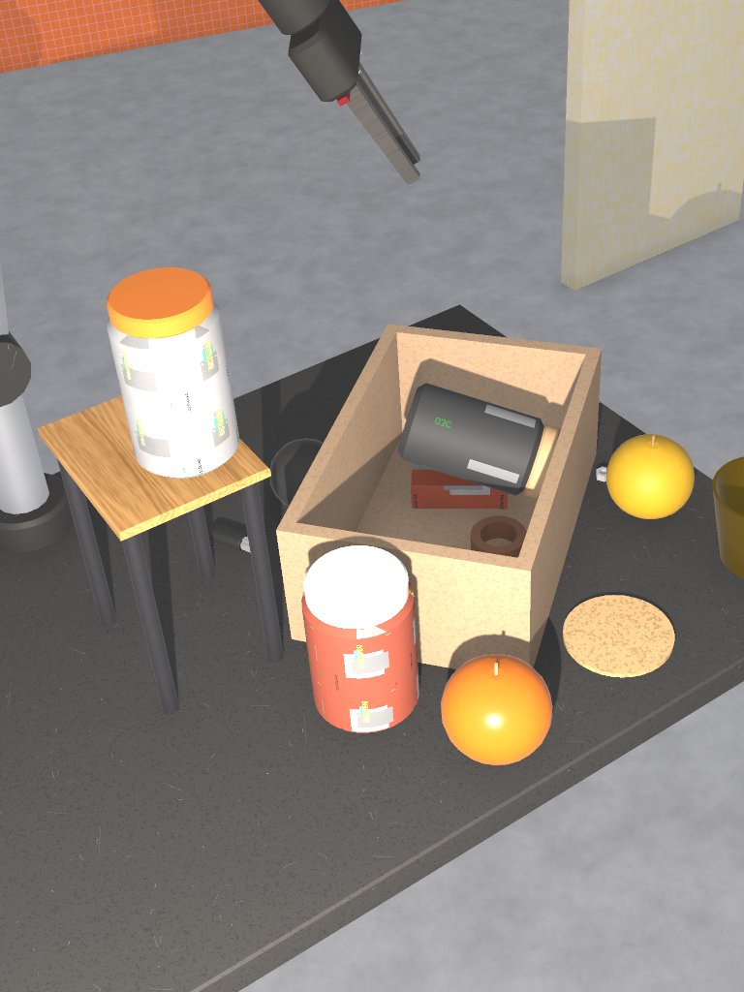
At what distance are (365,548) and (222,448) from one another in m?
0.134

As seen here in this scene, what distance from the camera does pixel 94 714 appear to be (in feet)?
3.529

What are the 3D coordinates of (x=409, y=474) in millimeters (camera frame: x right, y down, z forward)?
(35, -21, 1280)

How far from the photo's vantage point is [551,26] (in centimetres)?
390.4

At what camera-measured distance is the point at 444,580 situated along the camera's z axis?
1.030 metres

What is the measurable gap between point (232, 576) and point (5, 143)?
8.737ft

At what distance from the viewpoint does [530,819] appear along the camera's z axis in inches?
70.48

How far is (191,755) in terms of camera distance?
3.404ft

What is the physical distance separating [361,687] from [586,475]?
352 millimetres

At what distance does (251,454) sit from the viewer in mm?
992

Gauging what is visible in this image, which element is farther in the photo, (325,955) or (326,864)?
(325,955)

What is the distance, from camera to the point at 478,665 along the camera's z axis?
3.252ft

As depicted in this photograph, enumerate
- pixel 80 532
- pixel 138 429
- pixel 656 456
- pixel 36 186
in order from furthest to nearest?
1. pixel 36 186
2. pixel 656 456
3. pixel 80 532
4. pixel 138 429

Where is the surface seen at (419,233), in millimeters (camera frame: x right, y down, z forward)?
(107, -582, 3018)

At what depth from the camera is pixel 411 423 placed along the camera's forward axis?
1164 mm

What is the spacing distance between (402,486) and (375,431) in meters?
0.064

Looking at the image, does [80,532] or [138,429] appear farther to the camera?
[80,532]

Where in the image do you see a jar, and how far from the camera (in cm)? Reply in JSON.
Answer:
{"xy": [172, 371], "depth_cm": 91.0}
